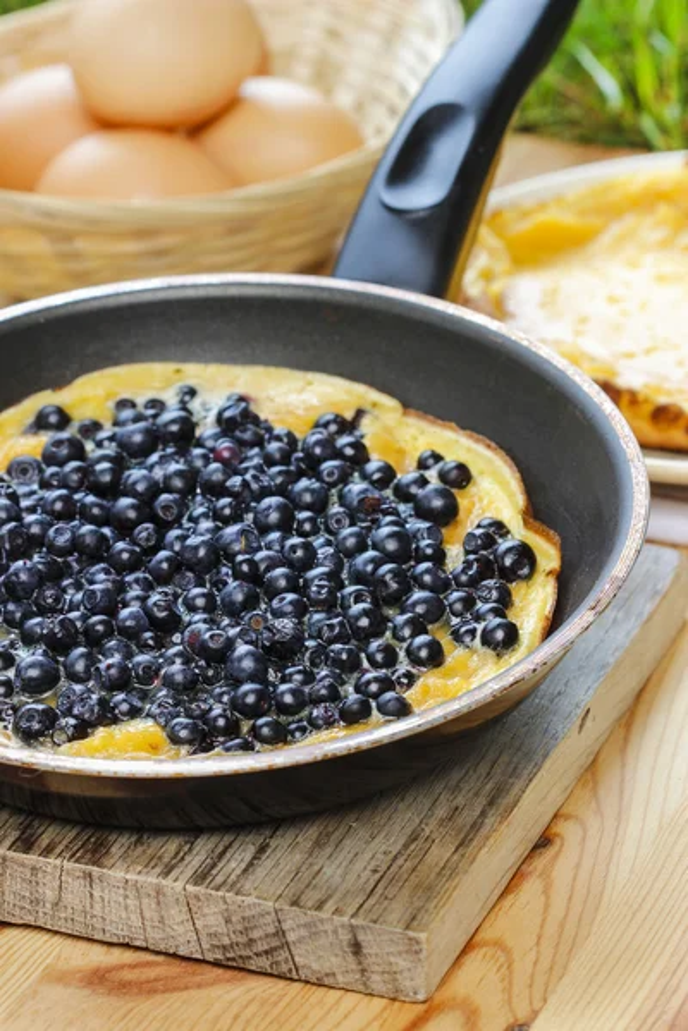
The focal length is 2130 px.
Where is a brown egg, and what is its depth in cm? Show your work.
Pixel: (133, 167)
Opposite edges: (45, 170), (226, 172)
Size in pixels = √((226 − 45)² + (172 − 170)²) = 181 px
True size ≈ 5.2 cm
Depth = focal length × true size ÷ size in pixels = 2130 × 5.2 ÷ 181 = 61.2 cm
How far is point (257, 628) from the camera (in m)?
0.467
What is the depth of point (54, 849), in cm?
45.3
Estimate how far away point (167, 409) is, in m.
0.538
